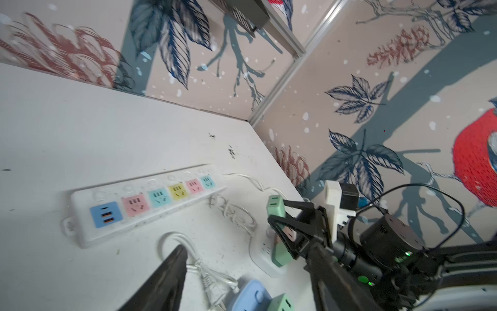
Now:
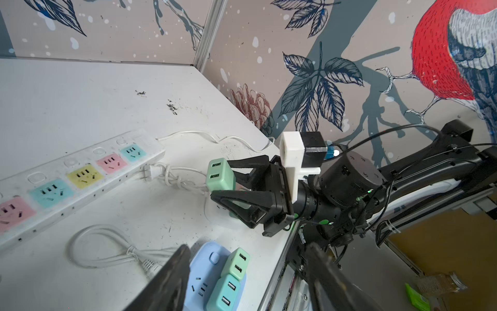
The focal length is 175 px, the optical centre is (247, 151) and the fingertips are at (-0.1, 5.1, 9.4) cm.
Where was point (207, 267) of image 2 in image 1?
[253, 303]
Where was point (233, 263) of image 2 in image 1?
[280, 307]
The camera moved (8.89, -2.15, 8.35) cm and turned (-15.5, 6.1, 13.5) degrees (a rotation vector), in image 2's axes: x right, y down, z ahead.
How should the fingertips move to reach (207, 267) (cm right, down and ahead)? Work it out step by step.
Same point in image 1: (253, 303)
Lens distortion: small
With the camera's turn undone = (253, 303) rotated by (15.5, -6.1, -13.5) degrees = (259, 232)
Shift in x = 259 - 207 = 52 px
Pixels from centre = 259 - 247 = 12 px
Depth = (focal length * move right - pixels from centre * move ahead) / shift = (175 * 8.89 - 12 * 8.35) / 52 = (1555.75 - 100.2) / 52 = 1455.55 / 52 = 28.0 cm
Right of the camera: about -6.4 cm
Down from the camera: about 17.3 cm
Offset = (right, down, depth) - fingertips = (-6.4, 17.3, 28.0) - (-0.1, 5.1, 9.4) = (-6.3, 12.2, 18.6) cm
If I closed now, would that point be between the fingertips? no
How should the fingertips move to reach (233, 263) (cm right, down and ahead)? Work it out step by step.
Same point in image 1: (280, 307)
Lens distortion: small
With the camera's turn undone = (280, 307) rotated by (15.5, -6.1, -13.5) degrees = (281, 228)
Shift in x = 281 - 233 = 48 px
Pixels from centre = 281 - 247 = 34 px
Depth = (focal length * move right - pixels from centre * move ahead) / shift = (175 * 8.89 - 34 * 8.35) / 48 = (1555.75 - 283.9) / 48 = 1271.85 / 48 = 26.5 cm
Right of the camera: about -2.1 cm
Down from the camera: about 16.0 cm
Offset = (right, down, depth) - fingertips = (-2.1, 16.0, 26.5) - (-0.1, 5.1, 9.4) = (-2.0, 10.9, 17.1) cm
If I closed now, would that point be between the fingertips? no
